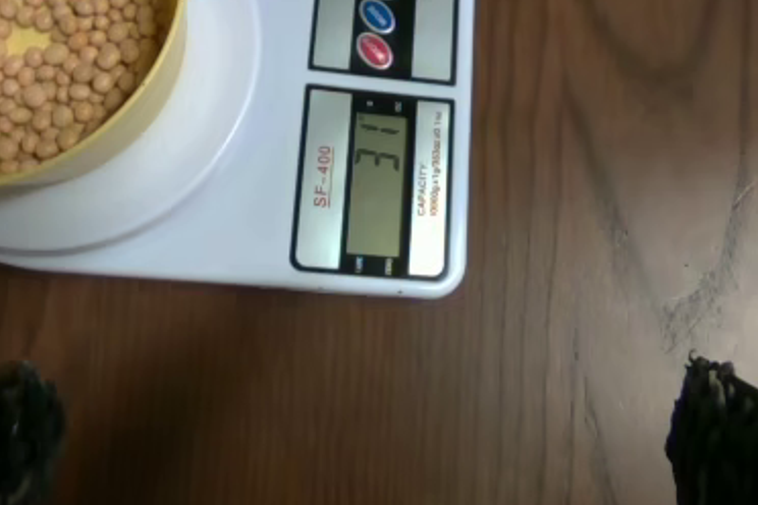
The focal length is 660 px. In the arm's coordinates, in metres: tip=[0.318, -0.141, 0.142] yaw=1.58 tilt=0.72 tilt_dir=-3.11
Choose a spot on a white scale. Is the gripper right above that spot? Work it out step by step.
White scale: pixel (288, 184)
Going straight down, the gripper lands at: (378, 373)
Offset right in the picture ~ -0.031 m
Offset up in the picture ~ 0.065 m
Picture right, in the arm's axes = (cos(yaw), sin(yaw)) = (cos(1.58), sin(1.58)) = (-0.009, 1.000)
Picture up, in the arm's axes = (-sin(yaw), cos(yaw)) = (-1.000, -0.009)
Move = offset right * picture right + offset up * picture up = -0.031 * (-0.009, 1.000) + 0.065 * (-1.000, -0.009) = (-0.065, -0.032) m
Goal = tip + move = (0.318, -0.141) + (-0.065, -0.032) = (0.253, -0.173) m
Length of the move = sqrt((-0.065)**2 + (-0.032)**2) = 0.072 m
Lined up (within 0.02 m)? 0.072 >= 0.02, so no
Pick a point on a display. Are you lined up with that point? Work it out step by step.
Display: pixel (377, 129)
Going straight down, the gripper lands at: (378, 373)
Offset right in the picture ~ 0.000 m
Offset up in the picture ~ 0.087 m
Picture right, in the arm's axes = (cos(yaw), sin(yaw)) = (cos(1.58), sin(1.58)) = (-0.009, 1.000)
Picture up, in the arm's axes = (-sin(yaw), cos(yaw)) = (-1.000, -0.009)
Move = offset right * picture right + offset up * picture up = 0.000 * (-0.009, 1.000) + 0.087 * (-1.000, -0.009) = (-0.087, -0.001) m
Goal = tip + move = (0.318, -0.141) + (-0.087, -0.001) = (0.231, -0.142) m
Length of the move = sqrt((-0.087)**2 + (-0.001)**2) = 0.087 m
Lined up (within 0.02 m)? 0.087 >= 0.02, so no
